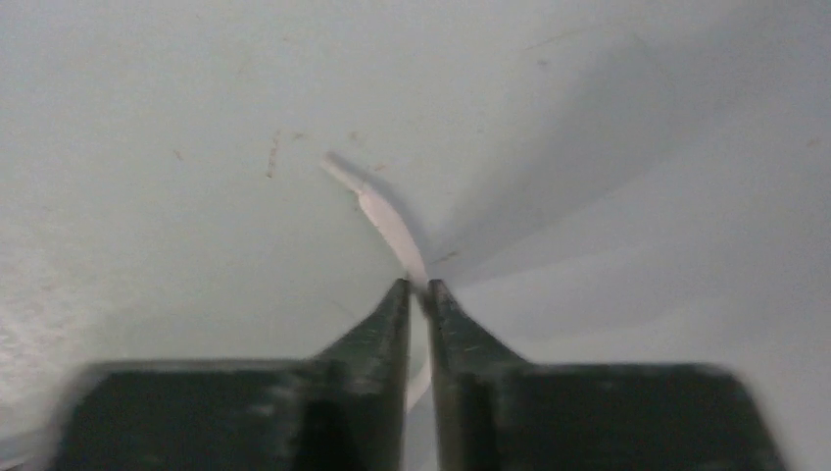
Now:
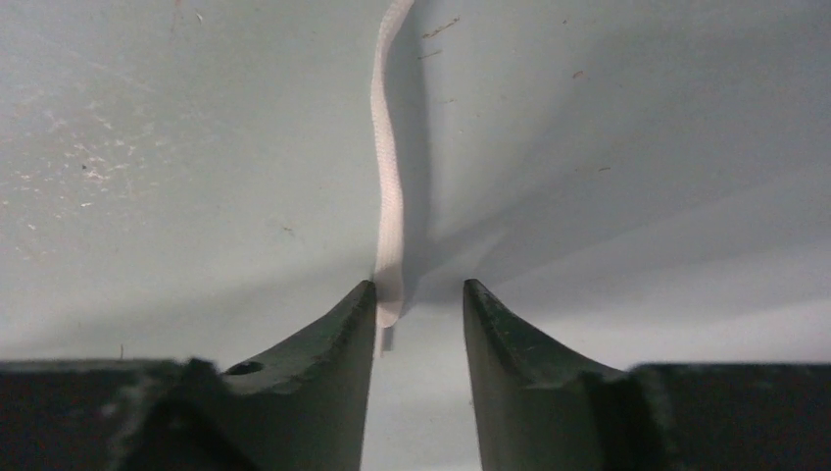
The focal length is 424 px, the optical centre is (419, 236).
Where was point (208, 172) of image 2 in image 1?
out of view
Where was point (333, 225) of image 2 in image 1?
out of view
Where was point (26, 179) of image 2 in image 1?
out of view
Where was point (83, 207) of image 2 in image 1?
out of view
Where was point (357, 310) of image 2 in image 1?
on the gripper
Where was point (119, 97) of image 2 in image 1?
out of view
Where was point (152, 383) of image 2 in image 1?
on the gripper
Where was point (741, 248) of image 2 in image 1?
out of view
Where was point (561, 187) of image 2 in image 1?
out of view
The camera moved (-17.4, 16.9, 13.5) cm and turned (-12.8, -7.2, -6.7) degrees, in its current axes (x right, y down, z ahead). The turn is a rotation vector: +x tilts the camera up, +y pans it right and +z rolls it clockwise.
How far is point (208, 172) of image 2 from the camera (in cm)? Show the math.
In image 1: out of view, so can't triangulate
Depth by eye: about 12.4 cm
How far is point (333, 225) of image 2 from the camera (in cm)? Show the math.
In image 1: out of view, so can't triangulate
Depth by eye: about 13.5 cm
